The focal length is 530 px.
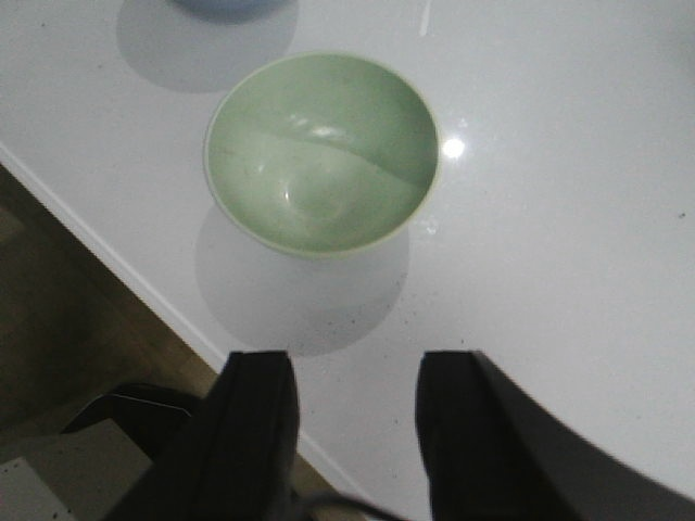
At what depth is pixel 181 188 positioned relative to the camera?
358 mm

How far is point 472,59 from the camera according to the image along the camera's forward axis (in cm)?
39.5

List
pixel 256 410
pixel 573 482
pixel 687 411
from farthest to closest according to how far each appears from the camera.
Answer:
pixel 687 411 > pixel 256 410 > pixel 573 482

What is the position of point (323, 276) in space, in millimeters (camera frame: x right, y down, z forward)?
(-13, 18, 336)

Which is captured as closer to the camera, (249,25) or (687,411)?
(687,411)

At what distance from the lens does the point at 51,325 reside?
1070mm

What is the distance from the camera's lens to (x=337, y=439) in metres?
0.303

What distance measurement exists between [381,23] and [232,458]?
386mm

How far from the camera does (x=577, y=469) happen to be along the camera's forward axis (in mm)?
74

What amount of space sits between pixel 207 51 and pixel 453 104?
0.604ft

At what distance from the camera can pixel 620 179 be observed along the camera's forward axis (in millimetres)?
359

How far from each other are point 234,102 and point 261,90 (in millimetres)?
20

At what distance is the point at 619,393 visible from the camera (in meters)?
0.311

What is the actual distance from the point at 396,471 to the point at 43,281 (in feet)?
3.379

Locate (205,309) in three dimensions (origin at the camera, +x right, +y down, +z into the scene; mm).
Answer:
(-85, 38, 329)

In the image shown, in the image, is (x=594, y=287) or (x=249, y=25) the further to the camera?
(x=249, y=25)

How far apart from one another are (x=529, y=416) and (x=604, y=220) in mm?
300

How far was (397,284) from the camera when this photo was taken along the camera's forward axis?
33.4cm

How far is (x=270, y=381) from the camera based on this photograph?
0.100 metres

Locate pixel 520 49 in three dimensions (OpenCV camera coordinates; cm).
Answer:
(13.0, -14.7, 39.8)

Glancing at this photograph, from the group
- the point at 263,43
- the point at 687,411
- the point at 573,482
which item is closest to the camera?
the point at 573,482

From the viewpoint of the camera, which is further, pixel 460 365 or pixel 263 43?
pixel 263 43

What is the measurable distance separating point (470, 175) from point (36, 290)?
1.030 metres
